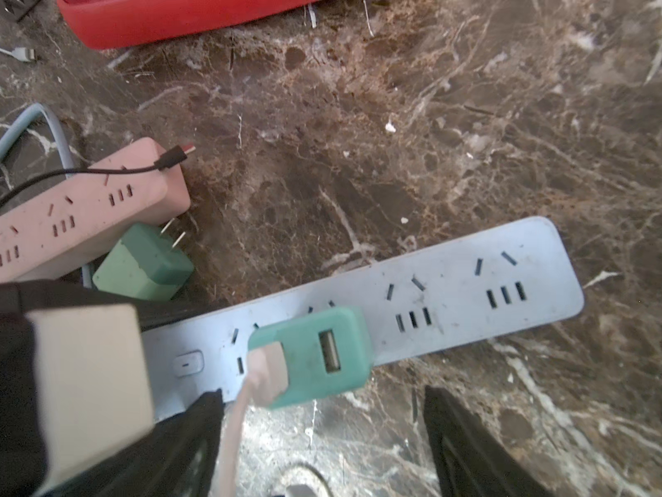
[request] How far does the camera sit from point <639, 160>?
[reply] 15.2 cm.
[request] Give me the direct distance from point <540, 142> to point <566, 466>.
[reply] 15.8 cm.
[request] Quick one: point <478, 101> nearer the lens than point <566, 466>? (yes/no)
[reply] No.
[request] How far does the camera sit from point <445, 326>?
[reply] 12.9 cm.
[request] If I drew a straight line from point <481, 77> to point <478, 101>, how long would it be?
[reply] 1.5 cm.
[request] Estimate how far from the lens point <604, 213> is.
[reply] 15.2 cm.
